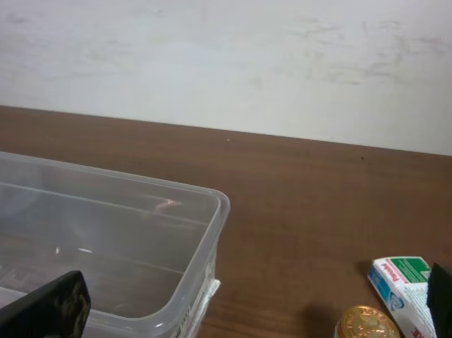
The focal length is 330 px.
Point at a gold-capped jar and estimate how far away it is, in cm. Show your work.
Location: (366, 332)
Edge pixels: (335, 328), (397, 328)
Size in the image = 397 - 335 = 62 px
Physical size ≈ 4.2 cm
Distance from the camera = focal length × physical size / size in the image = 330 × 4.2 / 62 = 22.4 cm
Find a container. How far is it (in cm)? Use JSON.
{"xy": [62, 216], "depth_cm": 32.0}
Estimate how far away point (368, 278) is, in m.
0.33
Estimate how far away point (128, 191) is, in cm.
28.6
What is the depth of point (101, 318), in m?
0.17
